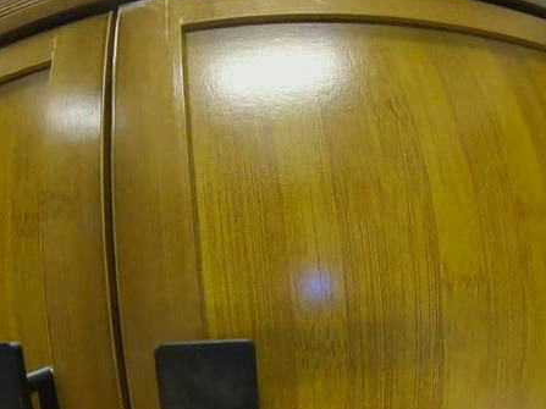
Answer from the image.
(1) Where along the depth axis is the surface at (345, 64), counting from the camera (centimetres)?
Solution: Roughly 17.7 centimetres.
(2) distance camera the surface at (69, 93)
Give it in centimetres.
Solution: I'd estimate 17.3 centimetres.
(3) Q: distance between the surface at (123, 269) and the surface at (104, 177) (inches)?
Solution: Close to 1.9 inches.
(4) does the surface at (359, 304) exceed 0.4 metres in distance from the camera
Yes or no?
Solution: No
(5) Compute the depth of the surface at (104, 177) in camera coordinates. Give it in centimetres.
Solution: Around 16.1 centimetres.
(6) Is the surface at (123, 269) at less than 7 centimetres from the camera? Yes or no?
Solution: No
